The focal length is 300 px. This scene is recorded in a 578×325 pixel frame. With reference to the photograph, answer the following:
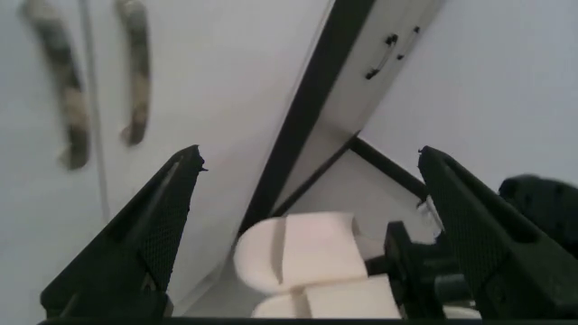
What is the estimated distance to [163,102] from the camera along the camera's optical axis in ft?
0.809

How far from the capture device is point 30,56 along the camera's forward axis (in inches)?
5.66

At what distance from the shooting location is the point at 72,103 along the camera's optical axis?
17.6 cm

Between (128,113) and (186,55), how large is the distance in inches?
2.55

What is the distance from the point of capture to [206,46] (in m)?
0.252

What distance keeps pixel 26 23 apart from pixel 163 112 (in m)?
0.118

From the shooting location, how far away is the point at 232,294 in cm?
77.7

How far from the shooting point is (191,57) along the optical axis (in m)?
0.244

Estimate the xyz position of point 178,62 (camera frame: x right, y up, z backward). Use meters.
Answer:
(-0.086, 0.084, -0.234)

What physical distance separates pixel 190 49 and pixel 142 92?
54 millimetres

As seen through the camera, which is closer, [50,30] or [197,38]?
[50,30]

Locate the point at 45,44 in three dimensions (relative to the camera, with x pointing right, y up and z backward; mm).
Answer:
(-120, 62, -147)

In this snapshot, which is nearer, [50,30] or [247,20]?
[50,30]

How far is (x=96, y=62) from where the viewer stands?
0.569 ft

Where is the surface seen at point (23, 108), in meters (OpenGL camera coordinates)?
(-0.139, 0.031, -0.155)

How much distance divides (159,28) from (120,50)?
1.29 inches

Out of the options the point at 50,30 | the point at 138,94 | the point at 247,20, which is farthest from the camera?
the point at 247,20

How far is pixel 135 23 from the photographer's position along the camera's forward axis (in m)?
0.183

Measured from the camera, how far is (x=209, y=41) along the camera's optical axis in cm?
25.3

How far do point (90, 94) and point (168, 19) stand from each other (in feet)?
0.241

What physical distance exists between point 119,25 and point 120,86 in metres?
0.039

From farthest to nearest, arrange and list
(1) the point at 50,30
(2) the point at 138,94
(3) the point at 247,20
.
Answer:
(3) the point at 247,20 → (2) the point at 138,94 → (1) the point at 50,30
